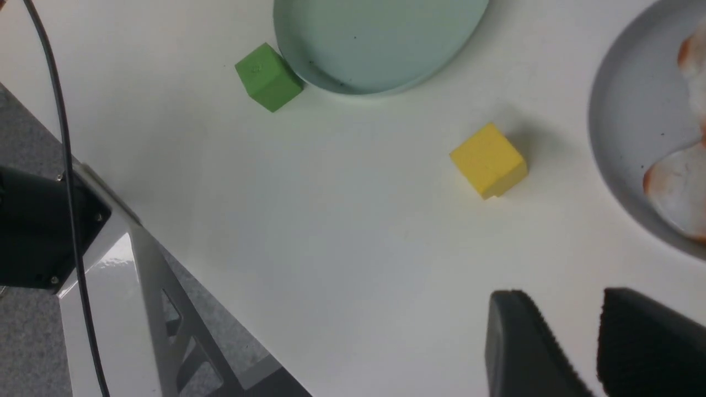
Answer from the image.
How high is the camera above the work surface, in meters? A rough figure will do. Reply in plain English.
The lens's height over the work surface is 0.35 metres.
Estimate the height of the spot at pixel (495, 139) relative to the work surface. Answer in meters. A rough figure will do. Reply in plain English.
Relative to the work surface, the height of the spot at pixel (495, 139) is 0.04 metres.
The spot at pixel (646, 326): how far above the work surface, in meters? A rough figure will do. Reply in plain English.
The spot at pixel (646, 326) is 0.23 metres above the work surface.
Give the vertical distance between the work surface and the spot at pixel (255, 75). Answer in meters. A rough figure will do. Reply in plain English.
The spot at pixel (255, 75) is 0.03 metres above the work surface.
